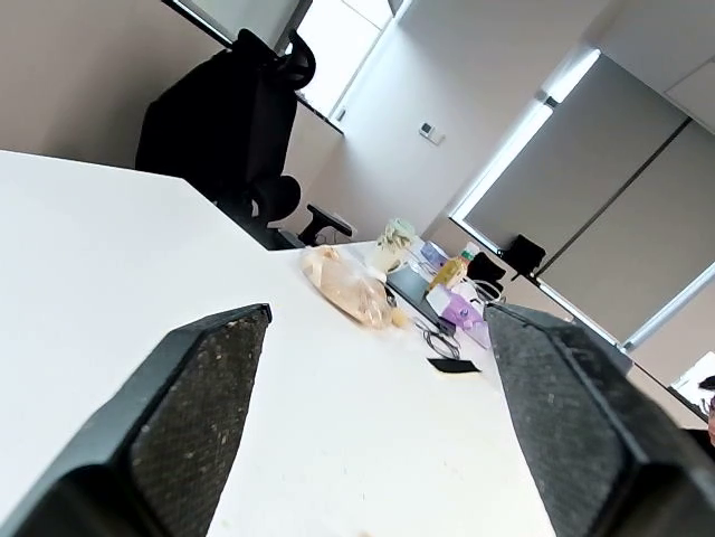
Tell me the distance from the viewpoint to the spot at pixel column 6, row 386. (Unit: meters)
0.207 meters.
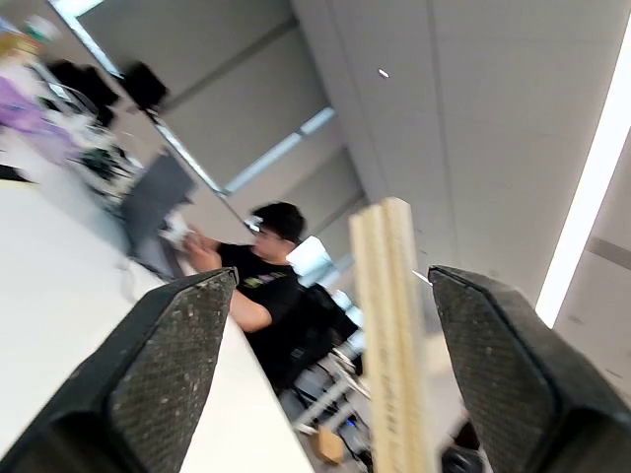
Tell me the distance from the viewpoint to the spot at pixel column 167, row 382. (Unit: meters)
0.062 meters.
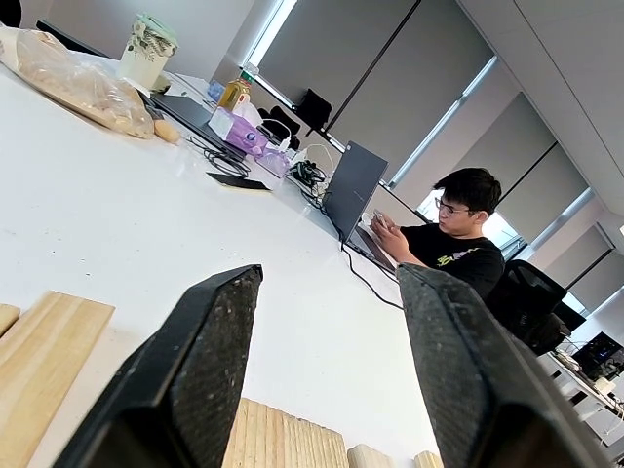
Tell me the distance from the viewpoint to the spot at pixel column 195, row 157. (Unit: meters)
0.573 meters.
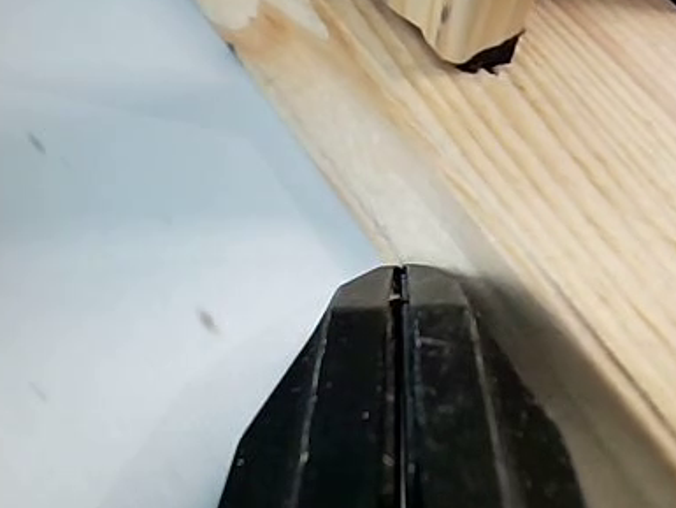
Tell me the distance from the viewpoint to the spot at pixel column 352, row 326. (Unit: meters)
0.074 meters.
